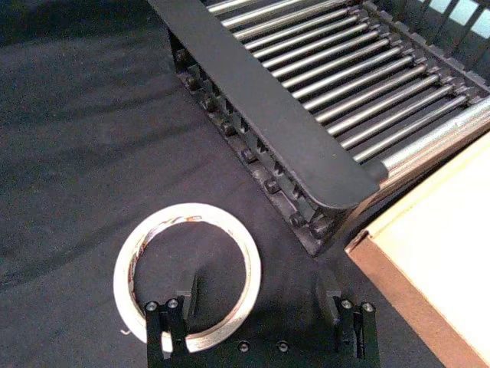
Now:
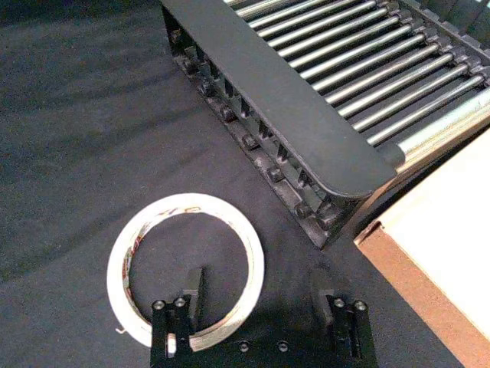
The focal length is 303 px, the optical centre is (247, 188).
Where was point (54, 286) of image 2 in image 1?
[63, 289]
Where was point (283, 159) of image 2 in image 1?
[279, 172]
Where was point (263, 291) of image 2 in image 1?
[260, 294]
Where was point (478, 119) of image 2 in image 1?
[457, 138]
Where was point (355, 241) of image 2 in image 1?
[346, 250]
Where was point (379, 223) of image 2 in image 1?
[367, 233]
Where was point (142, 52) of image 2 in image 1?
[147, 69]
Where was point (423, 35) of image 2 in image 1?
[411, 57]
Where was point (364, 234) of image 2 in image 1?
[354, 243]
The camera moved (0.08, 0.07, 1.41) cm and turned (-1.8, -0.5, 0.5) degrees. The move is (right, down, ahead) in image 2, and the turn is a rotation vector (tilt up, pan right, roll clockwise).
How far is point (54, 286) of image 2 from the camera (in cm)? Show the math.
Same point in image 1: (63, 289)
Lens distortion: small
Without the rotation = (63, 289) rotated by (1.8, 0.5, -0.5) degrees = (69, 280)
Disparity in x = 69 - 54 = 15 px
Pixels from centre = 69 - 247 = -178 px
Depth = (focal length · move right - pixels from centre · move ahead) / disparity = (303 · 0.08 - (-178) · 1.41) / 15 = (24.24 - (-250.98)) / 15 = 275.22 / 15 = 18.3 cm
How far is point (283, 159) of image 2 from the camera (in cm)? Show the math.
Same point in image 1: (279, 172)
Lens distortion: small
Without the rotation = (279, 172) rotated by (1.8, 0.5, -0.5) degrees = (282, 162)
Disparity in y = 162 - 159 = 3 px, too small to triangulate
Depth ≈ 19.8 cm
